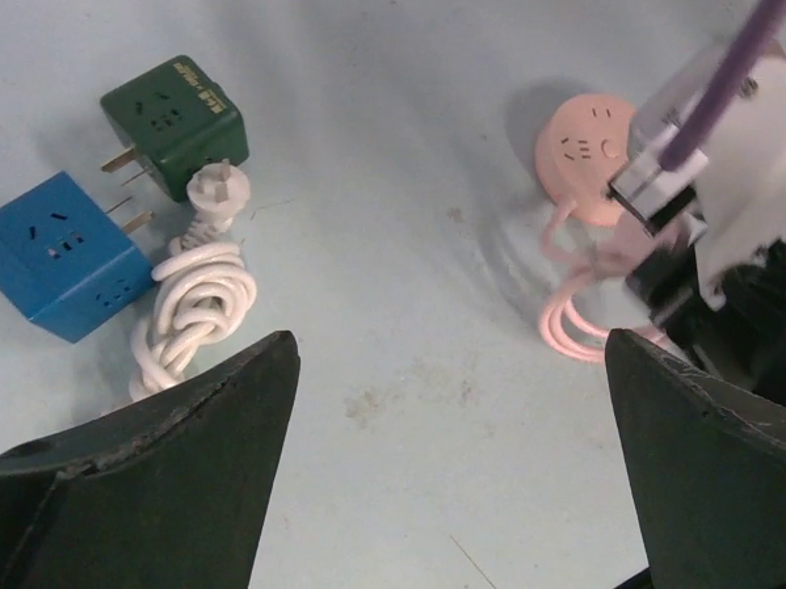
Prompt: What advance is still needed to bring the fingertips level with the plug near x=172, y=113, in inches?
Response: 7.5 inches.

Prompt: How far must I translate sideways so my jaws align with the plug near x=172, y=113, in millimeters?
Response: I'd say 159 millimeters to the left.

